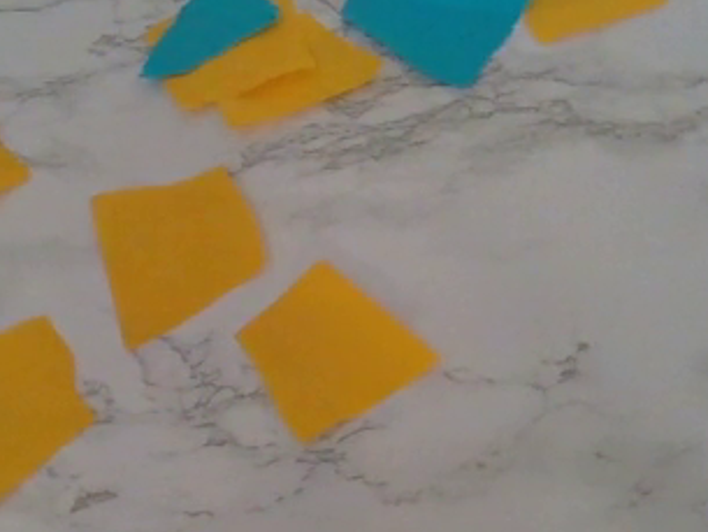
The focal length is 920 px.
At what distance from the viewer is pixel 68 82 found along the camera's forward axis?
36.2cm

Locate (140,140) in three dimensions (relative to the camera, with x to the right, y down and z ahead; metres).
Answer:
(-0.081, -0.047, 0.344)

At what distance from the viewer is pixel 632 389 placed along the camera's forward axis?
0.921 ft

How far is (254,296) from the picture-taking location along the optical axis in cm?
30.4

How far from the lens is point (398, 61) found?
35.8 cm

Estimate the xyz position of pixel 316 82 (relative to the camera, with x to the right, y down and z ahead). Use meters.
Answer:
(-0.015, -0.068, 0.353)

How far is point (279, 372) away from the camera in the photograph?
28.8 centimetres

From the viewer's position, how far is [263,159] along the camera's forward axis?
0.336 m

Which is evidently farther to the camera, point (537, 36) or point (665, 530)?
point (537, 36)

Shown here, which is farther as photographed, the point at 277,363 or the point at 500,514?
the point at 277,363

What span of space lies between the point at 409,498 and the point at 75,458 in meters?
0.104

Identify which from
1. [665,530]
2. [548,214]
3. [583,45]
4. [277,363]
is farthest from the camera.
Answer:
[583,45]

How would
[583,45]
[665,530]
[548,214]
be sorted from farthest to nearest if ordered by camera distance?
[583,45]
[548,214]
[665,530]

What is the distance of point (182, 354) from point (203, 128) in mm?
95

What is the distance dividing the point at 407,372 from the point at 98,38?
0.196 meters

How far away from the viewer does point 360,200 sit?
12.73 inches

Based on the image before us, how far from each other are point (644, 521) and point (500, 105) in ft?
0.516

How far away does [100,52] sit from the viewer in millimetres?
370

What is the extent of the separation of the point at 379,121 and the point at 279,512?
0.495 ft

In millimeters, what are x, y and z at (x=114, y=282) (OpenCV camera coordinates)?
(-82, 6, 309)

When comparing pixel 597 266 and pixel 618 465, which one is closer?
pixel 618 465

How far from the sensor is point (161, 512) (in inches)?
10.37

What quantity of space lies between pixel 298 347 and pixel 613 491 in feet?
0.340
